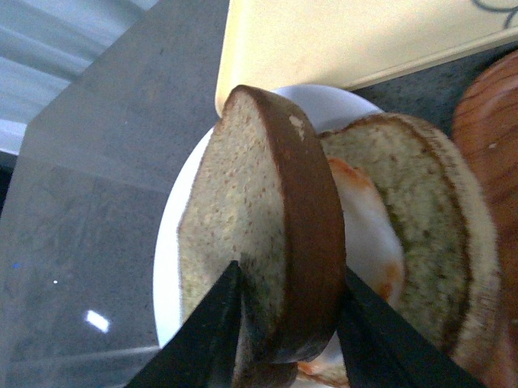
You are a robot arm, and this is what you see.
(1) Does the end effector need a leftward or rightward shift to align with the yellow tray @ (350, 44)?
Solution: Right.
(2) on the wrist cam picture how far up or down is the yellow tray @ (350, 44) from where the fingers aim
Answer in cm. No need to be exact.
Solution: 5 centimeters up.
(3) How far should I advance the hand so its fingertips are level with the yellow tray @ (350, 44)? Answer in cm. No need to be exact.
Solution: 15 centimeters.
